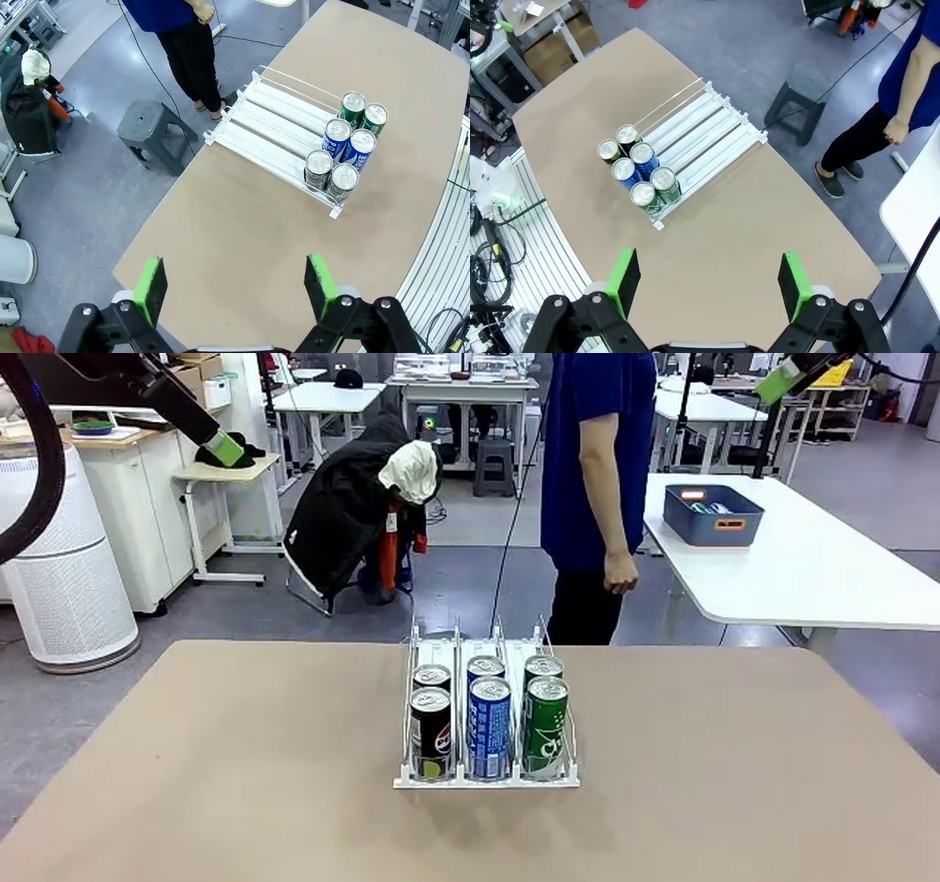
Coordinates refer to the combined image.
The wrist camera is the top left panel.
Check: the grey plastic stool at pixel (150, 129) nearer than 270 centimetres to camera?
yes

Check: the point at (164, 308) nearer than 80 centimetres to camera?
yes

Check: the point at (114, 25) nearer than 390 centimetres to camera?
yes

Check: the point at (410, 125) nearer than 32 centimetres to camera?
no

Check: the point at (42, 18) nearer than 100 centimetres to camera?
no

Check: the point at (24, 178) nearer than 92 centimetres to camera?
no

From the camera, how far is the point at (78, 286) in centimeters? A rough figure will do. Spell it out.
one hundred fifty-one centimetres

